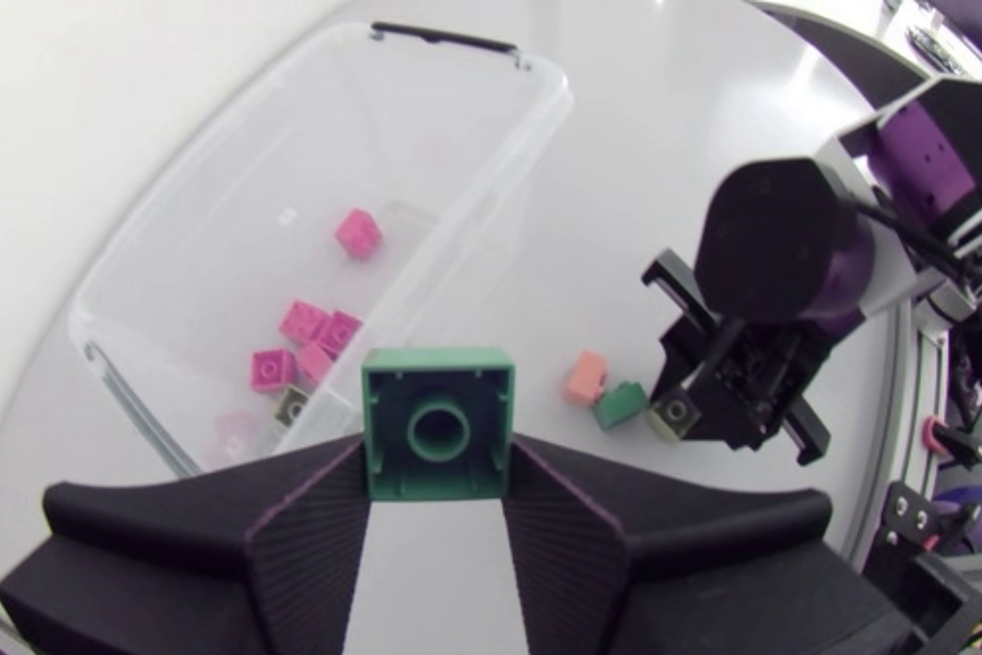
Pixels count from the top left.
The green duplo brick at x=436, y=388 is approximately 3.1 cm in width.
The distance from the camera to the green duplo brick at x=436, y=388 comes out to 9.6 cm.
